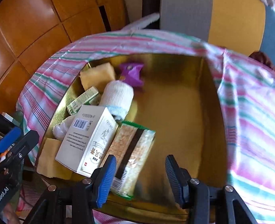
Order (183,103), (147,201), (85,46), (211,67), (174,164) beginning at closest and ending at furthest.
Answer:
(174,164)
(147,201)
(183,103)
(211,67)
(85,46)

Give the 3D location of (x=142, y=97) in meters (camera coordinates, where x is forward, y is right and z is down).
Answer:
(0.241, 0.010, -0.029)

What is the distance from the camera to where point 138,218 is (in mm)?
98

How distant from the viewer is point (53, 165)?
0.444 feet

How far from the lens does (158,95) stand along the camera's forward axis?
236 millimetres

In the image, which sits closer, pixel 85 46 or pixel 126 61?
pixel 126 61

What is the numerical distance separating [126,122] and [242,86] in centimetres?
28.9

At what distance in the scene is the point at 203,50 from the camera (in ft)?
0.953

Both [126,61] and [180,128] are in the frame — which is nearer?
[180,128]

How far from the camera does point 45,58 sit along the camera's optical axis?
1.956 feet

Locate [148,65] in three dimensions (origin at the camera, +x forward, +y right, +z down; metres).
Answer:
(0.265, 0.024, -0.106)

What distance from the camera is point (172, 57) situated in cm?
23.2

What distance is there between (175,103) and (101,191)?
0.625ft

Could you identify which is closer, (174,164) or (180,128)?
(174,164)

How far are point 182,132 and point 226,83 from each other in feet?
0.523

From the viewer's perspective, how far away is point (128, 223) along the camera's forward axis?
11.9cm

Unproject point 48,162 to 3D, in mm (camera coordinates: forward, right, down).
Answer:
(133, -130, 70)

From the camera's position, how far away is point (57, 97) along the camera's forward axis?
309 mm

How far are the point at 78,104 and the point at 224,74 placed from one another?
1.072 ft

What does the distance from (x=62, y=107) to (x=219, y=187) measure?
0.945ft

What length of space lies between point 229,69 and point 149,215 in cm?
34.4

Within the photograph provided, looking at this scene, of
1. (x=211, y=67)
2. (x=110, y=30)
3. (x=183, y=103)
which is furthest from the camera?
(x=110, y=30)

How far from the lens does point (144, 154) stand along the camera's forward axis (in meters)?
0.158
